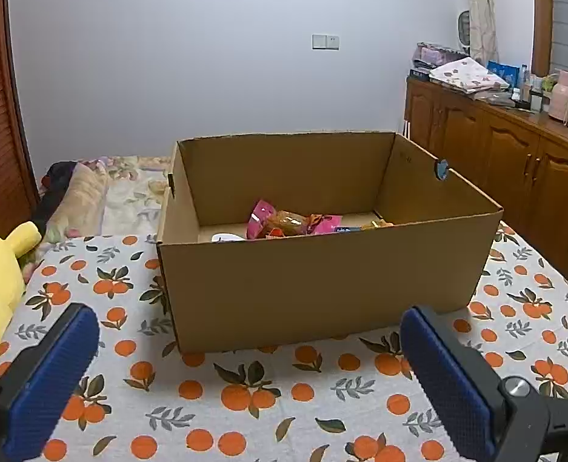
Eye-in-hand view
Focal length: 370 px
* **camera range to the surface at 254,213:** 0.476 m
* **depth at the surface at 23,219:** 1.041 m
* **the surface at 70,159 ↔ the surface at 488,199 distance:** 2.306 m
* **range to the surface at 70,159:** 2.011 m
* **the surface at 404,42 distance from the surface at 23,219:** 2.312 m
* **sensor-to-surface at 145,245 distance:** 0.460 m
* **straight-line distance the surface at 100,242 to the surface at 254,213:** 0.212 m
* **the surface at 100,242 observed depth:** 0.458 m
